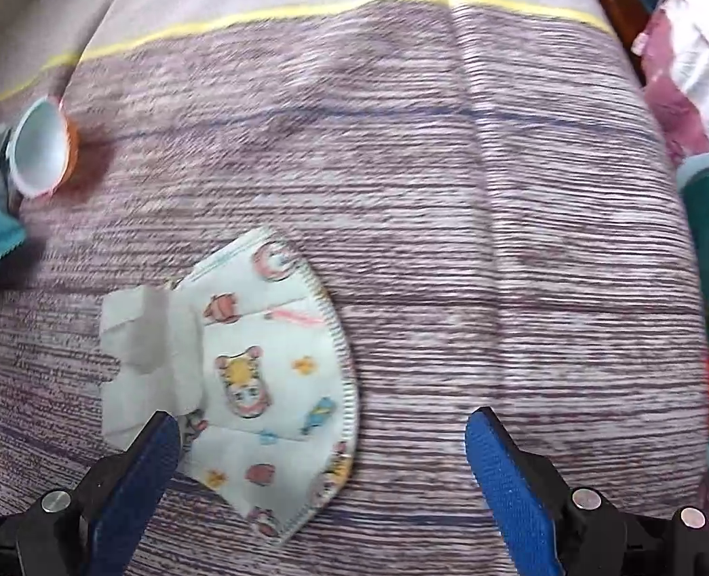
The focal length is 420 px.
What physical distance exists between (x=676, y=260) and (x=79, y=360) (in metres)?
0.268

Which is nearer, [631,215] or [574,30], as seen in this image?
[631,215]

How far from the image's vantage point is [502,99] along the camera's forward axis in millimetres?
171

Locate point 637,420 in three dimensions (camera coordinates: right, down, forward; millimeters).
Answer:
(108, 48, 126)

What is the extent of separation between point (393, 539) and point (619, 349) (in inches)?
4.25

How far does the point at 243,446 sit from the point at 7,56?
44.5 cm

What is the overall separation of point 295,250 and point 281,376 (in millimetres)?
48

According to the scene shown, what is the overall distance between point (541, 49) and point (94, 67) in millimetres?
279

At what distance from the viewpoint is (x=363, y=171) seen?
0.167m

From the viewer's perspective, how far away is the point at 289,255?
0.154 meters

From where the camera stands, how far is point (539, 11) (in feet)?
0.607

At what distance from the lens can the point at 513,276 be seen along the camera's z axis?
0.147m

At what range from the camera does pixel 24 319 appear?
167 millimetres

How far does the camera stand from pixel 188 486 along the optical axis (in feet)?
0.449

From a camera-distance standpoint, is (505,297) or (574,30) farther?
(574,30)

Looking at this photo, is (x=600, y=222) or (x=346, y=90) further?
(x=346, y=90)

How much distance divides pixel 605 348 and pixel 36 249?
0.274m

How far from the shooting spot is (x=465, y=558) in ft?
0.392

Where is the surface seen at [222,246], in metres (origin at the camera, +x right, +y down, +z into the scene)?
(-0.054, -0.017, 0.165)

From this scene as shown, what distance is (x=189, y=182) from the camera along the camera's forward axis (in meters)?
0.173

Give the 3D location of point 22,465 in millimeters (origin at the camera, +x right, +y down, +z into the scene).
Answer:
(-163, 87, 144)
